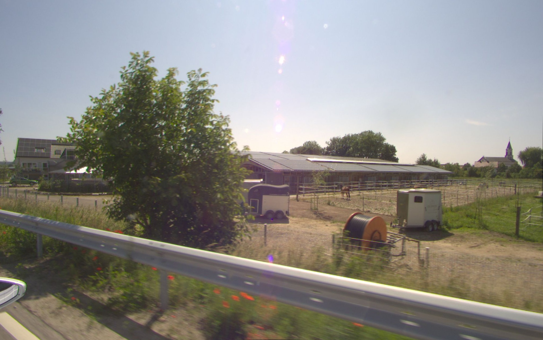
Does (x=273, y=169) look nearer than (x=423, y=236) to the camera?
No

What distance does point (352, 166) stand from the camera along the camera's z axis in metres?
56.8

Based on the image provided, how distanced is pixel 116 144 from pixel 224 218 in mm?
2913

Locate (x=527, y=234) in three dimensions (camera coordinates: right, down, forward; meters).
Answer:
(18.08, 4.03, 19.60)

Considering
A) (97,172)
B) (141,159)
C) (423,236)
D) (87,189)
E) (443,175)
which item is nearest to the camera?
(141,159)

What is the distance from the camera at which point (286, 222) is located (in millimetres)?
21163

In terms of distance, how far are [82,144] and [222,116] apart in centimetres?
353

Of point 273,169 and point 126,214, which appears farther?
point 273,169

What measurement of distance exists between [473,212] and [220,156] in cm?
2597

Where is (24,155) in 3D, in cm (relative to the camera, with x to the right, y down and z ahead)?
(-5829, -450, 6541)

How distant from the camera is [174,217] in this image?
7.33m

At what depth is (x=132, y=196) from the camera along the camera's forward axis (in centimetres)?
743

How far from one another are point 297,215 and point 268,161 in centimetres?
2373

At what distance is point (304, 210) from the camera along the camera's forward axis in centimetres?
2523

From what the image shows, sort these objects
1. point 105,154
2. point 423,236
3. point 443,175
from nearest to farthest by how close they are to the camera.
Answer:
point 105,154
point 423,236
point 443,175

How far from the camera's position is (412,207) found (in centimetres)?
1844

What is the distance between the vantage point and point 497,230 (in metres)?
20.7

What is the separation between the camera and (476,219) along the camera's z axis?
872 inches

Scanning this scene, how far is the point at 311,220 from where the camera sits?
2197 centimetres

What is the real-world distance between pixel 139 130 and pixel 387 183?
175 ft

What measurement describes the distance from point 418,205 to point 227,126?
1541 cm

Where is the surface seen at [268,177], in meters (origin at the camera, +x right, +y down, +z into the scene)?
(-0.58, 0.35, 47.14)

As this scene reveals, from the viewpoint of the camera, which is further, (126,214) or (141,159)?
(126,214)
